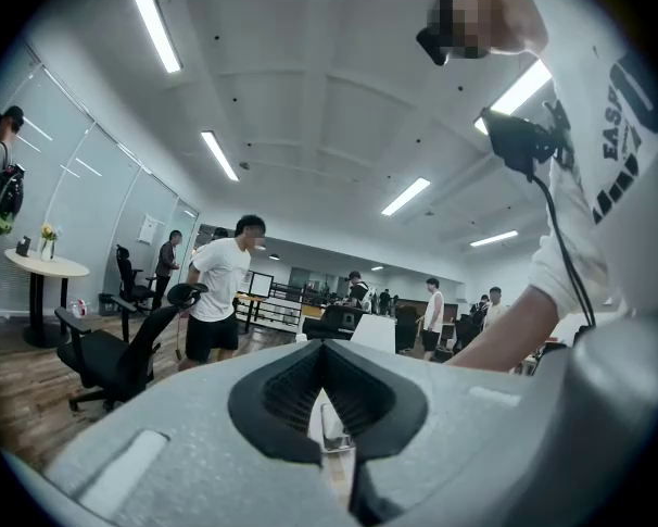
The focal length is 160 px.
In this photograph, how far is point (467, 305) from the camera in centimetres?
430.0

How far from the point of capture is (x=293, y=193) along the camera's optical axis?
3925 millimetres

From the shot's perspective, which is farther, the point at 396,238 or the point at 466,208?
the point at 396,238

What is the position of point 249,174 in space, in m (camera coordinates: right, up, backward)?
(-2.073, 2.324, -3.695)

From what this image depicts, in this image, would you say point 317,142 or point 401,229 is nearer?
point 317,142

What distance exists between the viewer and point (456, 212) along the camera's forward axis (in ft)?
10.863

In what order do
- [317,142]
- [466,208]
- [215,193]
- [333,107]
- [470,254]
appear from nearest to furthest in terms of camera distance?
1. [333,107]
2. [317,142]
3. [466,208]
4. [215,193]
5. [470,254]

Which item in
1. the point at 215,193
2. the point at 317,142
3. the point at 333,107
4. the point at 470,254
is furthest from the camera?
the point at 470,254

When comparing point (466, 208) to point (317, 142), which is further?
point (466, 208)

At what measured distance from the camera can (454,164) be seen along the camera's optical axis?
7.168 ft

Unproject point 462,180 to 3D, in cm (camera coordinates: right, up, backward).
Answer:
(252.7, 154.3, -242.2)

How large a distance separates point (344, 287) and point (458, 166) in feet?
14.767

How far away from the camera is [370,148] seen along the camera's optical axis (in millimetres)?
2494

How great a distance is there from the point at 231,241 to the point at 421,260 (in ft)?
15.051

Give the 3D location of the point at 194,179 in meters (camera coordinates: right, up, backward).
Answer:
(-2.975, 1.855, -2.775)

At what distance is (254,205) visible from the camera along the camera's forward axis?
3.728 m

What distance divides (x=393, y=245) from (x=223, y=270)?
401.7cm

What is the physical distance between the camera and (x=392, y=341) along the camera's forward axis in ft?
2.117

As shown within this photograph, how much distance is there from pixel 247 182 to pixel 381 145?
11.071ft

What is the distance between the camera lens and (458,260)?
452.6 centimetres

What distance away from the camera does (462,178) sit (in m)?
2.384

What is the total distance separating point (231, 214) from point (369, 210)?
3.549 meters

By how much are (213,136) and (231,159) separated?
1666mm
